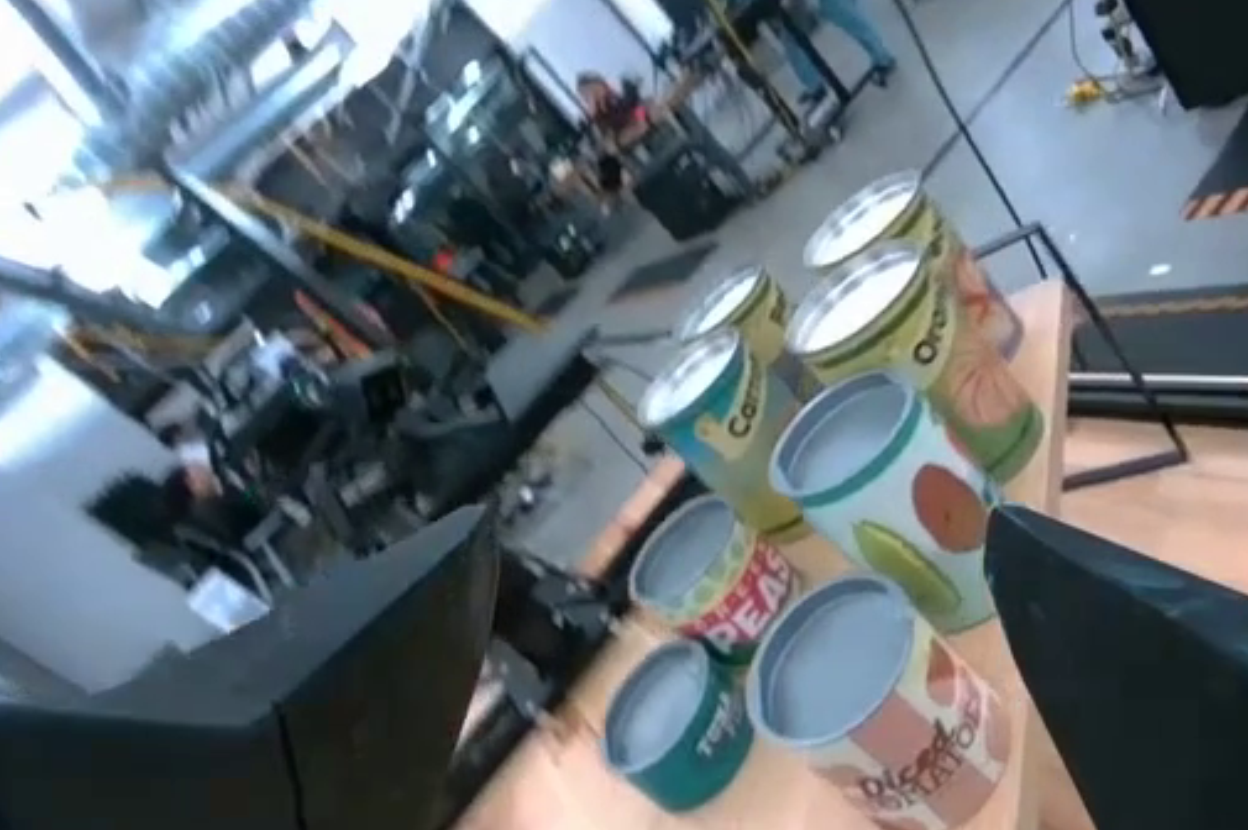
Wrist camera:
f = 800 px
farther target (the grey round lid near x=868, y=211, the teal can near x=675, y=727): The grey round lid
